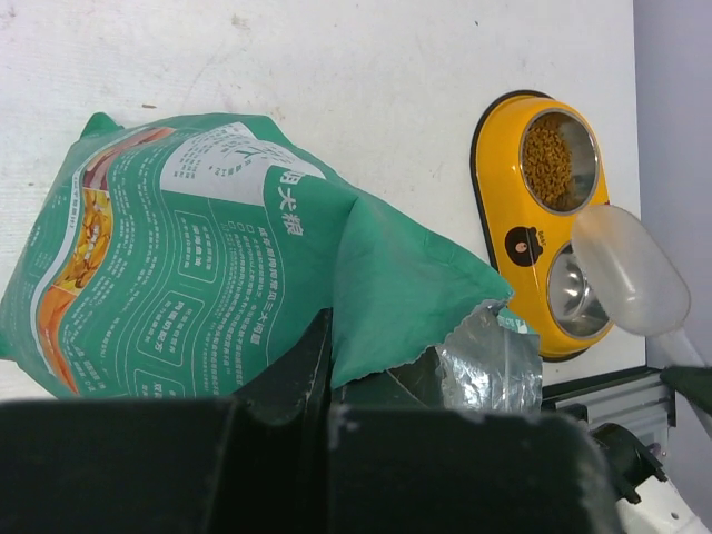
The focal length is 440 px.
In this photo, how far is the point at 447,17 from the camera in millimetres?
546

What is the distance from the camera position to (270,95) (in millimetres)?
460

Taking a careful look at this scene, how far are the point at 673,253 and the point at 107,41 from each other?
0.816 m

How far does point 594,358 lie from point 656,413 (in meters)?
0.182

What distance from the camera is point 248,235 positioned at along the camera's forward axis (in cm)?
16.3

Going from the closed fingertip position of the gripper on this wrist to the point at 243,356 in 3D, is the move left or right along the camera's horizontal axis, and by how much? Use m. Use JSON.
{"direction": "left", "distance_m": 0.037}

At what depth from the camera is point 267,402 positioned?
0.075 m

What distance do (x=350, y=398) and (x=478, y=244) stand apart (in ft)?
1.702

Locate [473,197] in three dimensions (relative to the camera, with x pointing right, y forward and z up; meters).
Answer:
(0.154, 0.563, 0.096)

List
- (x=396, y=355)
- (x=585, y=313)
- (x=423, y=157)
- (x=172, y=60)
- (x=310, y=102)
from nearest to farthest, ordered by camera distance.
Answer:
1. (x=396, y=355)
2. (x=172, y=60)
3. (x=310, y=102)
4. (x=423, y=157)
5. (x=585, y=313)

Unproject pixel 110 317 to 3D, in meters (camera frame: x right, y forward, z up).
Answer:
(-0.108, 0.192, -0.020)

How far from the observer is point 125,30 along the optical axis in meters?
0.406

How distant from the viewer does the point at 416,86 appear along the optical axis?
52.9 cm

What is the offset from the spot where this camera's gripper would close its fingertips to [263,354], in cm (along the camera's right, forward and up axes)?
(-2.9, 1.3, -1.3)

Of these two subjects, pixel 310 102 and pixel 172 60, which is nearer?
pixel 172 60

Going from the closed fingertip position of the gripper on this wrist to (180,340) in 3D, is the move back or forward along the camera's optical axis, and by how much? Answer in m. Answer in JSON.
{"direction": "forward", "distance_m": 0.028}

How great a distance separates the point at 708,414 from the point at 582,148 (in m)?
0.396

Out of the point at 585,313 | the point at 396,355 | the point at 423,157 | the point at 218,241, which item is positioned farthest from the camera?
the point at 585,313

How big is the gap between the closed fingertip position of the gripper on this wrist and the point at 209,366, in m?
0.060

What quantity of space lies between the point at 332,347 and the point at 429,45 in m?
0.532

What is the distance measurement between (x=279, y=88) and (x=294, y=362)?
43.1 centimetres

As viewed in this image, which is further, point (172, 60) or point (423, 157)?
point (423, 157)

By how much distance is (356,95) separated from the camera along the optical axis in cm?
49.9

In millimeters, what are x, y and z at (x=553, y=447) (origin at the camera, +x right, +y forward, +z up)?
(14, 31, -13)

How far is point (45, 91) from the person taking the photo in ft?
1.252

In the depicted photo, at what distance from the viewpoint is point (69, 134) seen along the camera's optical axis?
0.389 meters

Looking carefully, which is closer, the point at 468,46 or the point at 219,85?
the point at 219,85
